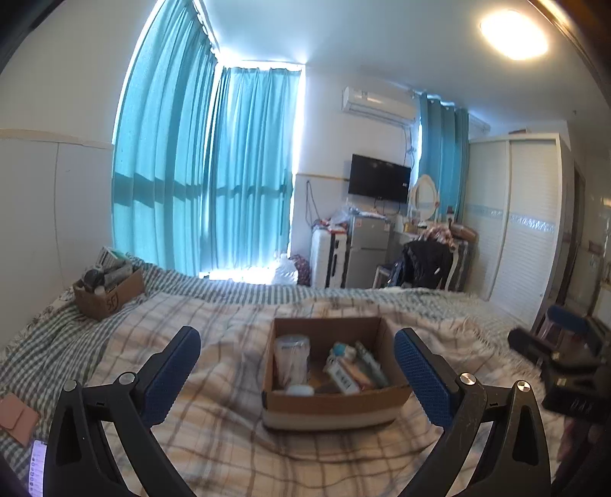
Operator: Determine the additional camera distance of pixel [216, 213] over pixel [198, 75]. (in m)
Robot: 1.03
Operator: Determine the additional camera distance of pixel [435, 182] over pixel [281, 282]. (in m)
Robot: 0.49
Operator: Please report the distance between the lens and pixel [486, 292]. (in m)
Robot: 2.08
